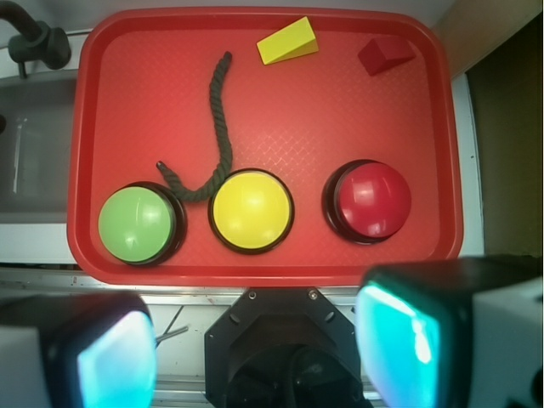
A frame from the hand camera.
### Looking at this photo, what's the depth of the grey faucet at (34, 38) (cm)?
25.7 centimeters.

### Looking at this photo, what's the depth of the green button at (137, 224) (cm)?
24.2 centimeters.

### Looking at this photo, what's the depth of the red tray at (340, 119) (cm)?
29.9 centimeters.

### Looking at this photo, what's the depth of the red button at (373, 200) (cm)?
25.3 centimeters.

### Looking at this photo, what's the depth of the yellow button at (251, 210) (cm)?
25.1 centimeters.

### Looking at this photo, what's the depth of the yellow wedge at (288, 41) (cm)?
29.0 centimeters.

